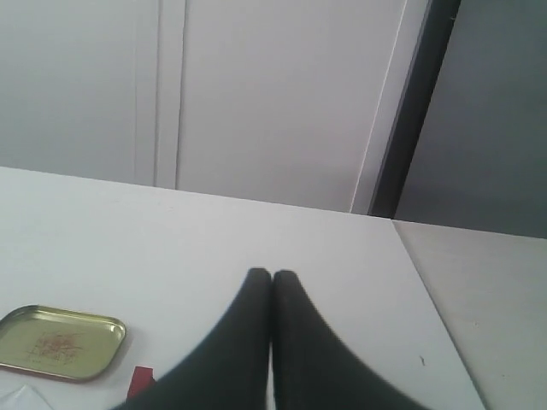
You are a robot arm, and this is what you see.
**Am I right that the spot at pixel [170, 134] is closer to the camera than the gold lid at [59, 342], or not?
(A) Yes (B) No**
B

